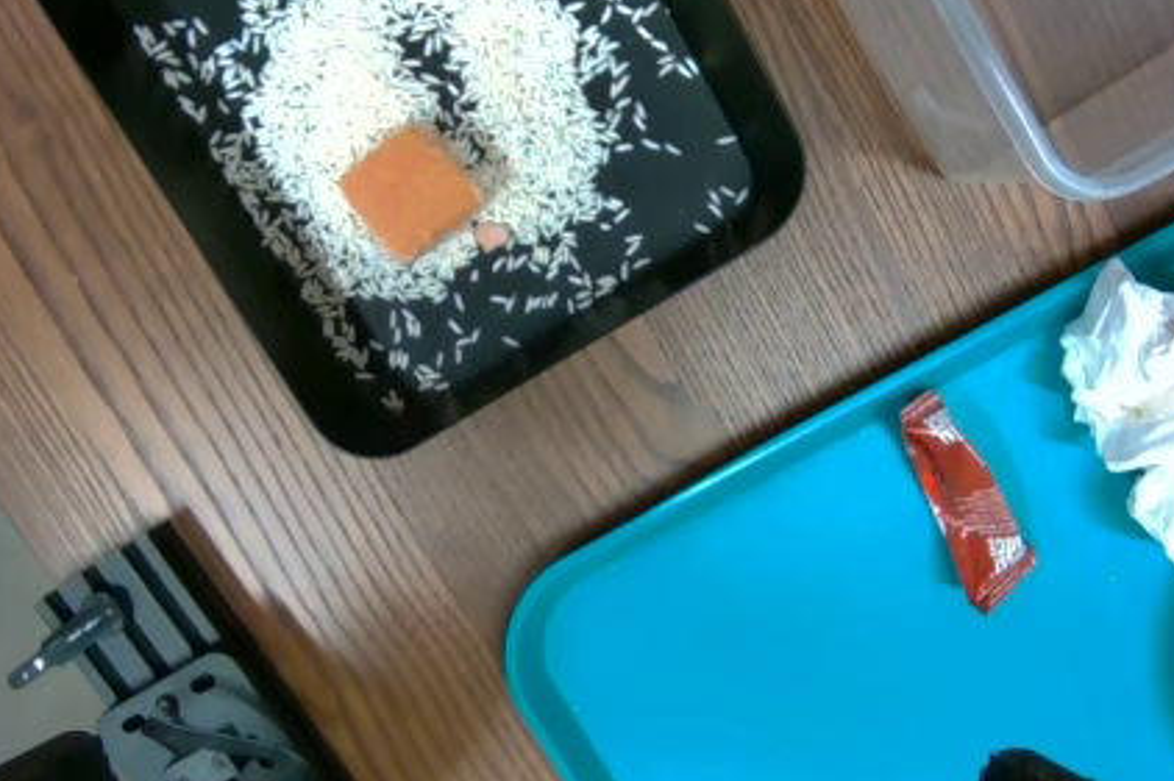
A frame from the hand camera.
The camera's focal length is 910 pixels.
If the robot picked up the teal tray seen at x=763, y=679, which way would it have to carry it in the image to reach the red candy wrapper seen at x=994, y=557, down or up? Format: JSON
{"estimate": "up"}
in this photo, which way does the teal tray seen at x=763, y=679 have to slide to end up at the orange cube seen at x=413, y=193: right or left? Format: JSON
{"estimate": "left"}
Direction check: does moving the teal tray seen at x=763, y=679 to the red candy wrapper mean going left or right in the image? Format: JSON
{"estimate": "right"}
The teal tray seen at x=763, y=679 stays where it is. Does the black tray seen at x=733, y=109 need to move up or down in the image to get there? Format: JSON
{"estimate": "down"}
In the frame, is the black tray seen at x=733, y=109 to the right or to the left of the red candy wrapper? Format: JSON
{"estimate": "left"}
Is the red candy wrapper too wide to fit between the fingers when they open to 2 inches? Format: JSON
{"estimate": false}
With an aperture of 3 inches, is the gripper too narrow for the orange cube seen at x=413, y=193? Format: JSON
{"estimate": false}
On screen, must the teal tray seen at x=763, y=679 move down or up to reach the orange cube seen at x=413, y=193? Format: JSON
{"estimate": "up"}
